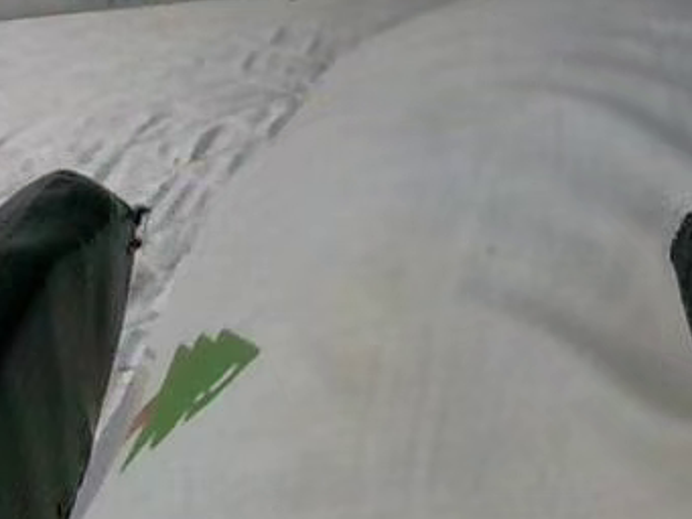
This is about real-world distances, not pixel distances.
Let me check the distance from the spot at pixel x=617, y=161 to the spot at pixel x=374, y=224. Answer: 0.074 metres
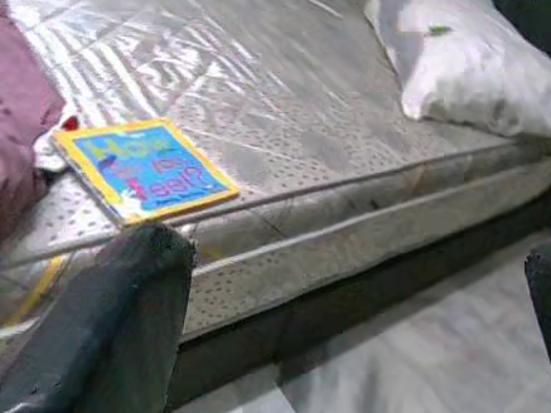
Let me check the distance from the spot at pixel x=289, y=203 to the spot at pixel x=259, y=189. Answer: 0.045 metres
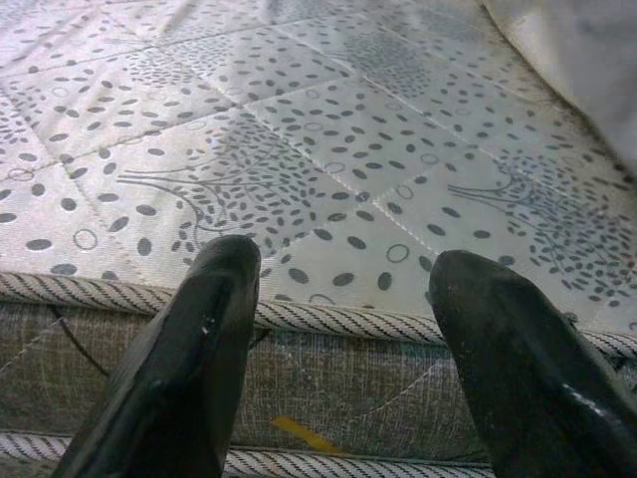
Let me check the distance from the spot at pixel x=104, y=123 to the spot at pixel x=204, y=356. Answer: 0.203 metres
